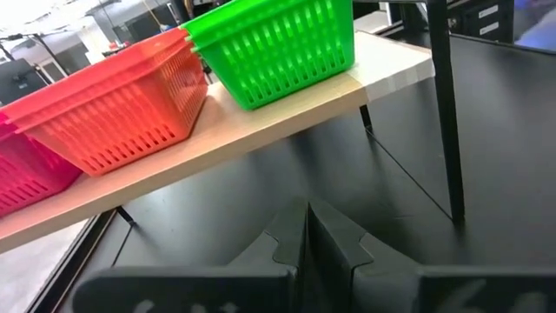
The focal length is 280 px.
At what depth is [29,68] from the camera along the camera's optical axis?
10.223 feet

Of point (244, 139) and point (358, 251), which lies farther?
point (244, 139)

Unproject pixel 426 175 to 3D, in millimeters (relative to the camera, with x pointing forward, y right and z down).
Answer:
(298, 156, 17)

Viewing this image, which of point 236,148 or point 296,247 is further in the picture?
point 236,148

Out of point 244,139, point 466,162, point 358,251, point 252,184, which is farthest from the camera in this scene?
point 252,184

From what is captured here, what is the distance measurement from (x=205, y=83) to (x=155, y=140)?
4.74 inches

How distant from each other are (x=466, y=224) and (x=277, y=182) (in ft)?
0.769

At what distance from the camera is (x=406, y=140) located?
36.2 centimetres

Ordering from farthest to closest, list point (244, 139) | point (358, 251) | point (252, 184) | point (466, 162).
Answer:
1. point (252, 184)
2. point (466, 162)
3. point (244, 139)
4. point (358, 251)

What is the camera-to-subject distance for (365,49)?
24.0 centimetres

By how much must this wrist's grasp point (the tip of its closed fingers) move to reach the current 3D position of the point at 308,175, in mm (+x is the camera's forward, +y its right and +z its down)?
(279, 29, 3)

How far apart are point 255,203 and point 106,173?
0.193 meters

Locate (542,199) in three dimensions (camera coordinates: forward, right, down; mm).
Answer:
(228, 215, 33)

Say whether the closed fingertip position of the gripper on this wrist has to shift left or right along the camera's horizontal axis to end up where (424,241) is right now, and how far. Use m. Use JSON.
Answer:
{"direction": "right", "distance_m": 0.113}

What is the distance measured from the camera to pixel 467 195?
0.257 meters

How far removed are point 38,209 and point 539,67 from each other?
0.596m

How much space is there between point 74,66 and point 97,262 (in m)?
3.887

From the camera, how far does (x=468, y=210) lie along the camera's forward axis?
24.4cm

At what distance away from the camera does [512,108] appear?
33.0cm

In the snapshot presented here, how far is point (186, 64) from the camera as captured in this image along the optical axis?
0.853 ft

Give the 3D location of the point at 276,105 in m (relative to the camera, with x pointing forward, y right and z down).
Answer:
(0.214, -0.003, -0.040)

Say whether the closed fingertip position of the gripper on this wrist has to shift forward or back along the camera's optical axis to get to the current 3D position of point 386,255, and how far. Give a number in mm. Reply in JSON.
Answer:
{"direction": "back", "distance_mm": 48}

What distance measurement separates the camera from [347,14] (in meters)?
0.188

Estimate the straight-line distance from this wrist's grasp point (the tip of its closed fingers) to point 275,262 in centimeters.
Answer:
5.3

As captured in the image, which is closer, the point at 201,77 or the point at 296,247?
the point at 296,247

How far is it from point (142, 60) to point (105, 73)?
0.084 ft

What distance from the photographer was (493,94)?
36.7 centimetres
